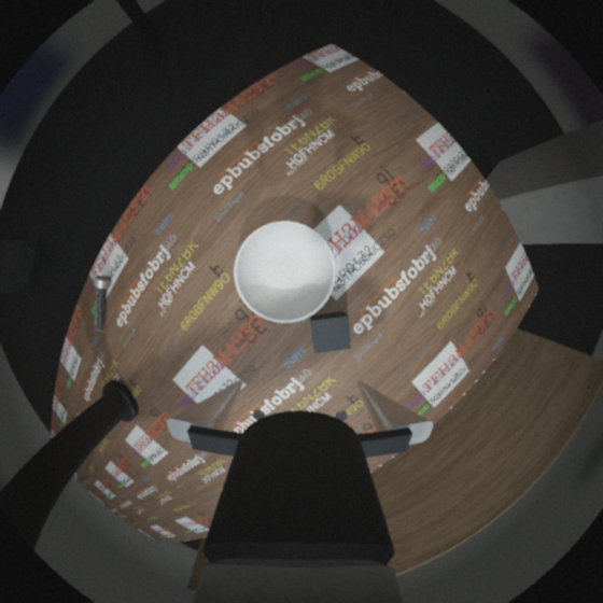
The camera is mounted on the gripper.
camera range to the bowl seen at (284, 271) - 296 millimeters
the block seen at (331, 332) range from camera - 281 millimeters
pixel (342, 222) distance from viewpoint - 291 millimeters
